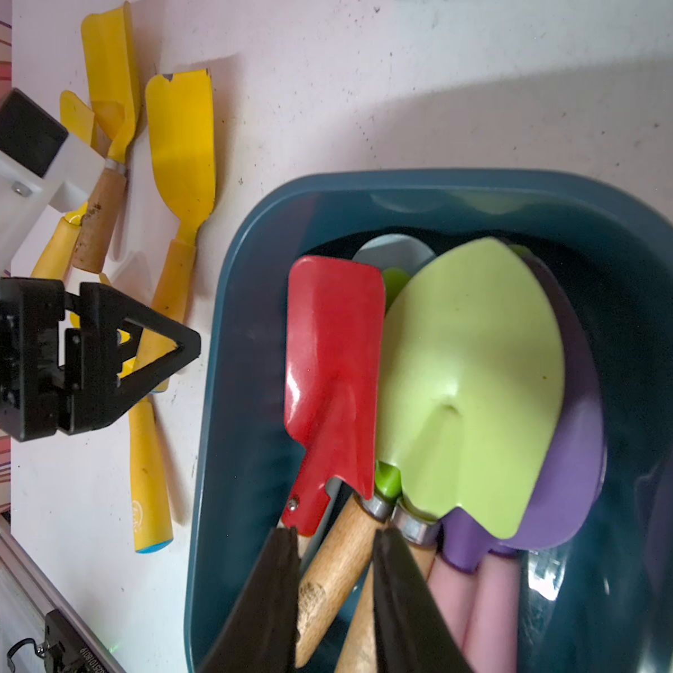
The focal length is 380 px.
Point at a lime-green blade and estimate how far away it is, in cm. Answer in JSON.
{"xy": [470, 368], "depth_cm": 13.4}
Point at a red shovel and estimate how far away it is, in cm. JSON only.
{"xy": [336, 288], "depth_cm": 15.9}
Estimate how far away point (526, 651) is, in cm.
15.4
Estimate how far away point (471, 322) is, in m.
0.132
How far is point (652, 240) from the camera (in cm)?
8.4
